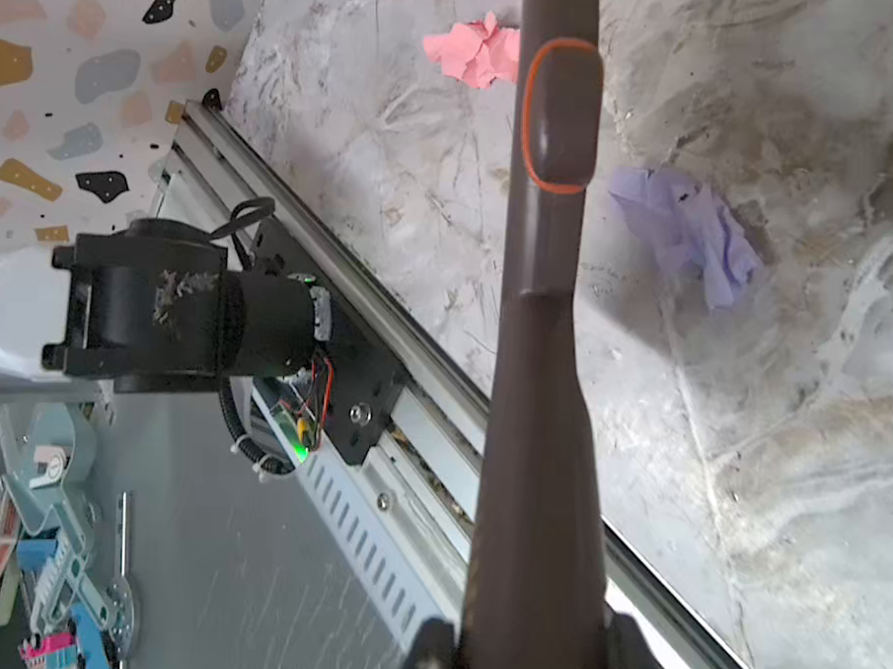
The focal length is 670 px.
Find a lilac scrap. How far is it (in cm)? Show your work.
Position in the image: (692, 234)
Edge pixels: (626, 167), (747, 288)
Size in the image = sqrt((747 - 626)^2 + (288 - 167)^2) = 171 px
True size ≈ 7.9 cm
Distance = focal length * true size / size in the image = 670 * 7.9 / 171 = 31.0 cm
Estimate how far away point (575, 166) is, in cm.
14.2
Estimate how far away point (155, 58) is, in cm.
61.3
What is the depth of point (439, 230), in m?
0.400
